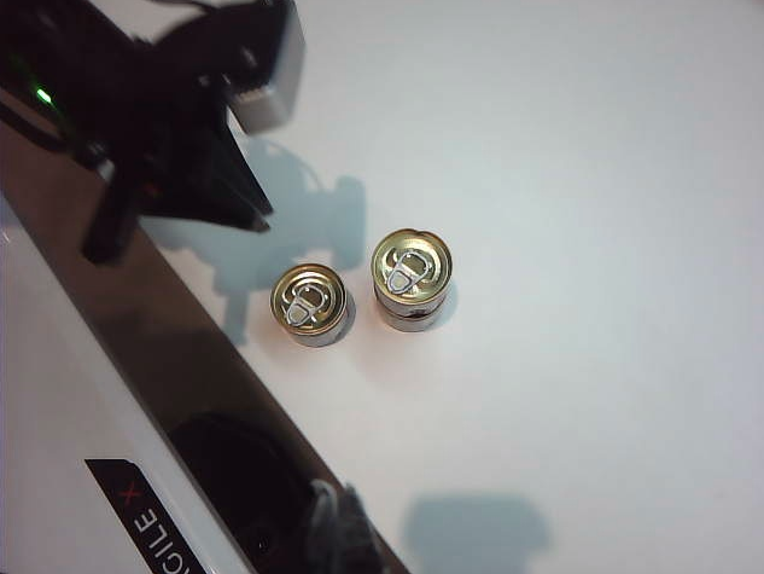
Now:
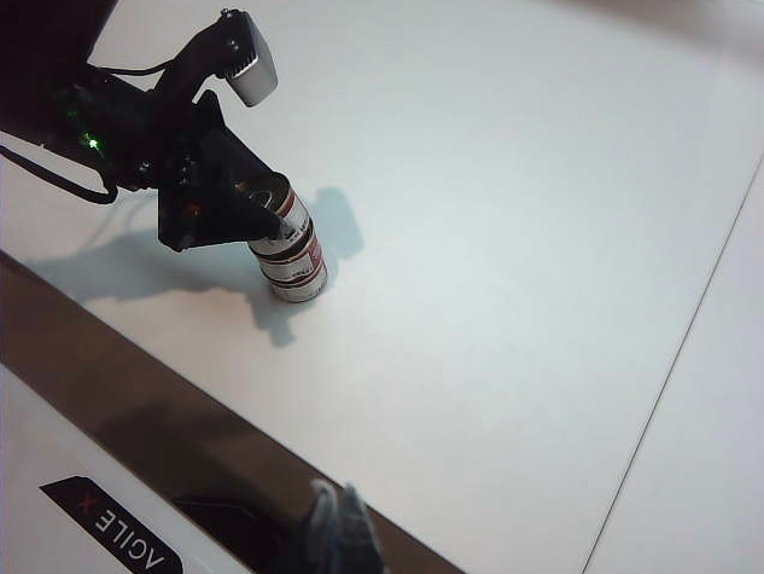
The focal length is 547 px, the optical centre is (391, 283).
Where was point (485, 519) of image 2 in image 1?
out of view
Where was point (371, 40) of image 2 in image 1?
[557, 14]
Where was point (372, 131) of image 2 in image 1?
[532, 135]
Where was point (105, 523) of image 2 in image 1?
[144, 524]
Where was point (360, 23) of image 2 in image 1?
out of view
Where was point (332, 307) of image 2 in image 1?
[437, 346]
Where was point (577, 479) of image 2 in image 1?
out of view
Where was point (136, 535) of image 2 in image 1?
[174, 548]
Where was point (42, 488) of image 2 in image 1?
[87, 462]
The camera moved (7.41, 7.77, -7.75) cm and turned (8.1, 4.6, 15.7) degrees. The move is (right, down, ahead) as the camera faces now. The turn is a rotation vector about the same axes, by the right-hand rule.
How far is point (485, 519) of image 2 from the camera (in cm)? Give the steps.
Same point in image 1: out of view, so can't triangulate
Depth by eye: about 40.0 cm
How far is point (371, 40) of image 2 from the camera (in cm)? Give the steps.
Same point in image 1: (557, 14)
Lens distortion: small
Without the rotation = (557, 14) rotated by (-8.1, -4.6, -15.7) degrees = (440, 81)
Disparity in x = 440 - 371 = 69 px
Pixels from centre = 440 - 391 = 49 px
Depth = (focal length * move right - pixels from centre * move ahead) / disparity = (547 * 7.41 - 49 * (-7.75)) / 69 = (4053.27 - (-379.75)) / 69 = 4433.02 / 69 = 64.2 cm
